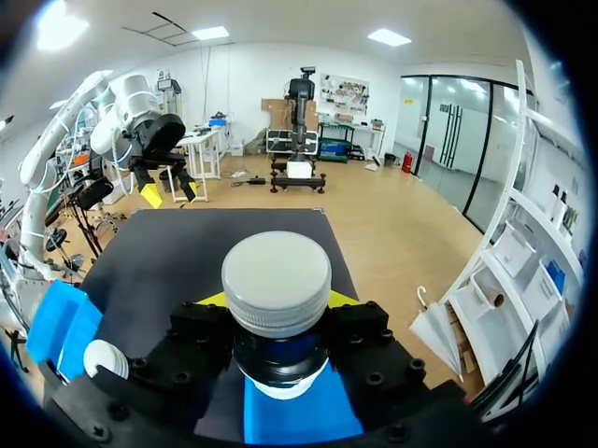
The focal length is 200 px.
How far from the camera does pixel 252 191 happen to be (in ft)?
8.044

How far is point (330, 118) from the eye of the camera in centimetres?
373.6

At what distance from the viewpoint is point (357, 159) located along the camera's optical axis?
3872 millimetres

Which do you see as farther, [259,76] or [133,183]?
[259,76]

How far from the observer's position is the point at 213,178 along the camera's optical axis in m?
2.756

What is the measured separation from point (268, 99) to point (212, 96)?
1193mm

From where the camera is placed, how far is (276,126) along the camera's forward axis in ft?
11.626

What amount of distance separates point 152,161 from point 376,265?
1.603 m

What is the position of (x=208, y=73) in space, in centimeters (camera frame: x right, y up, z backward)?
(-163.1, 299.2, -300.9)

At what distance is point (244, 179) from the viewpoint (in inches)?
107.75

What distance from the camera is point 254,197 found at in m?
2.331

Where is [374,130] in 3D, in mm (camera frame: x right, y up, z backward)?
(1891, 1946, -3754)

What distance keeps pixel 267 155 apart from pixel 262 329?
3.918 m

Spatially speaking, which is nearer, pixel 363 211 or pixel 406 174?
pixel 363 211

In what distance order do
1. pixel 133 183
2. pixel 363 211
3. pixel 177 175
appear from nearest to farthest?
pixel 177 175 → pixel 133 183 → pixel 363 211

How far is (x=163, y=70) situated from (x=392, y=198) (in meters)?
5.212

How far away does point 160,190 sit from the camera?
7.668ft

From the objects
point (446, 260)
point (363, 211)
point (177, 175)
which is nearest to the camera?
point (177, 175)

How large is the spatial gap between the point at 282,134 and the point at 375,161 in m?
1.910

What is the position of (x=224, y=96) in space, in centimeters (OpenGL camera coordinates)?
(-129.4, 248.9, -333.1)

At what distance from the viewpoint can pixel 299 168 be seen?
2.407m

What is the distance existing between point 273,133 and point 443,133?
3157 mm

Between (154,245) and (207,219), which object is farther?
(207,219)
